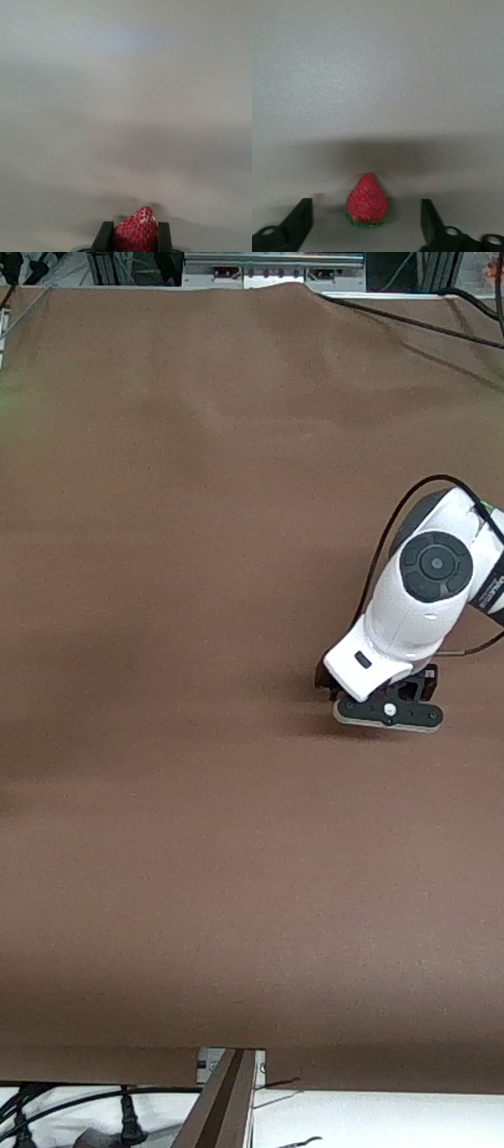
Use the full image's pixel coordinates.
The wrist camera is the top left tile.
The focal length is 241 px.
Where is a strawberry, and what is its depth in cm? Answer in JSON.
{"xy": [137, 239], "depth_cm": 13.8}
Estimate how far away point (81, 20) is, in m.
0.14
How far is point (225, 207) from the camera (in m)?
0.17
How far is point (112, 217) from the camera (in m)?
0.17
